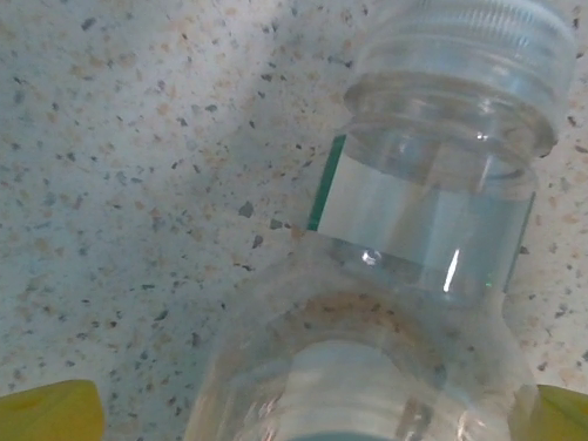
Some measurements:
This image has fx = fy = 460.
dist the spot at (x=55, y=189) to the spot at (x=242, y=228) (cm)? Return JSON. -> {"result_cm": 5.5}
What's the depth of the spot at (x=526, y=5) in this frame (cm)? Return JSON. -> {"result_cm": 7.6}
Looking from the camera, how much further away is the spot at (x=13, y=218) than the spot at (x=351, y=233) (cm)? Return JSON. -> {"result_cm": 4.5}
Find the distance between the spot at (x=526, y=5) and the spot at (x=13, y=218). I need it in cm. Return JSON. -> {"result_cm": 13.6}
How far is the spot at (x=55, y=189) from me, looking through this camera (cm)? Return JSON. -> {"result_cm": 13.0}
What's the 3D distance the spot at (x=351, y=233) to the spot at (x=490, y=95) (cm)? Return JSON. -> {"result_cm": 3.4}
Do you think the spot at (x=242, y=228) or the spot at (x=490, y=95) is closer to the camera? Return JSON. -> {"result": "spot at (x=490, y=95)"}
